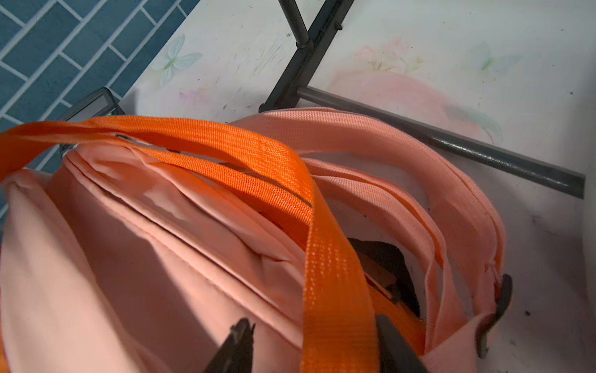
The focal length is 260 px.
Depth to the point at 235,311, please. In centimeters, please.
About 12.0cm.
How far off is the pink bag near 173,260 from whoever took this picture? In centimeters, please.
About 13.5cm.
quick q: the point at 223,208 farther from cam than the point at 264,61? Write 1 for yes and 0 for no.
0
what depth is the point at 37,232 at
In centimeters, please.
About 13.7cm.
Where along the depth axis is the point at 468,141, counting from the camera? In centimeters, please.
About 21.8cm.
The point at 40,194 or the point at 79,19: which one is farther away from the camera?
The point at 79,19.
What distance separates the point at 40,194 from the pink bag near 173,260? In centimeters, please.
About 9.0cm.
